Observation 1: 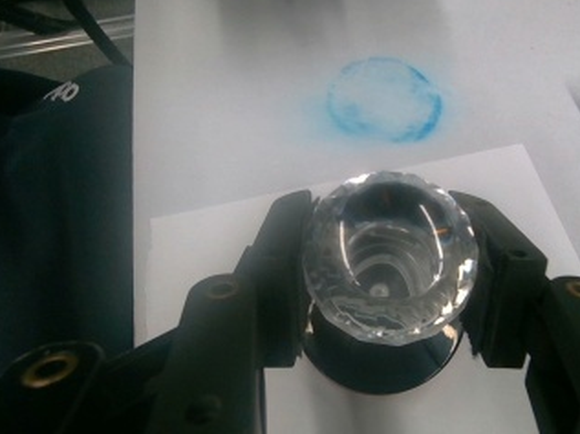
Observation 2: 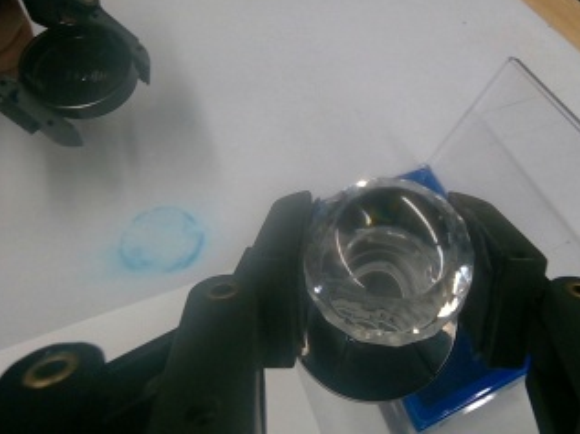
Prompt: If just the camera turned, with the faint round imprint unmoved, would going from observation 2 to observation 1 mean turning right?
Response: no

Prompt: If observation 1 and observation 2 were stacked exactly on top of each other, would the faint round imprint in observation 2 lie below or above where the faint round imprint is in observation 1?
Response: below

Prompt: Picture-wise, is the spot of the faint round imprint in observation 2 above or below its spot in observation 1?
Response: below

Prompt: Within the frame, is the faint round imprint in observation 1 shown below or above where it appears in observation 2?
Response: above

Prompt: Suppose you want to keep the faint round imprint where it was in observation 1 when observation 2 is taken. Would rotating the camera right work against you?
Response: yes

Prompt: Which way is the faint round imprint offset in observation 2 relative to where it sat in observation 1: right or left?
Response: left

